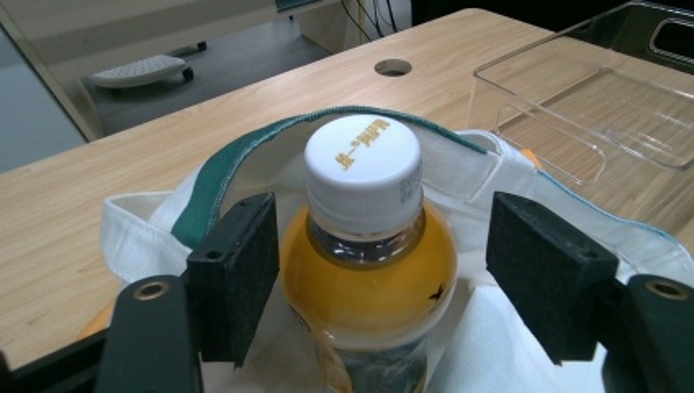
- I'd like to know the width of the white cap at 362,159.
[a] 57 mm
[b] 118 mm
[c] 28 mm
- c
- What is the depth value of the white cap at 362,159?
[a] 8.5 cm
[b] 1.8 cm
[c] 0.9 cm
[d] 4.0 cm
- a
